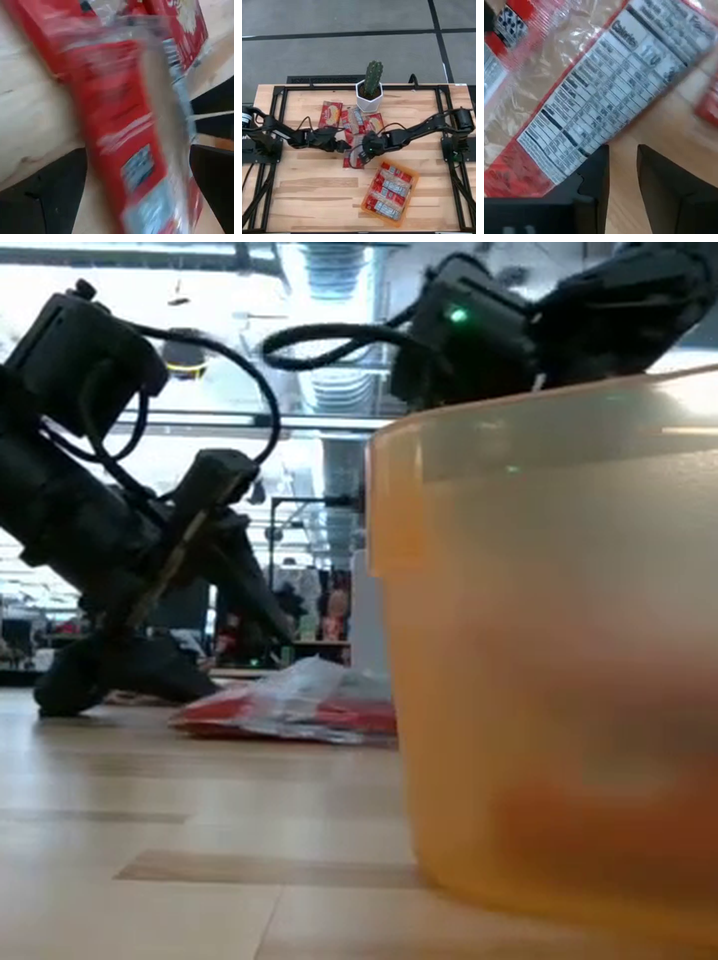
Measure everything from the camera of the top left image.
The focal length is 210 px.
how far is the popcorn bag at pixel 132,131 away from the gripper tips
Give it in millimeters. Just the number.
22
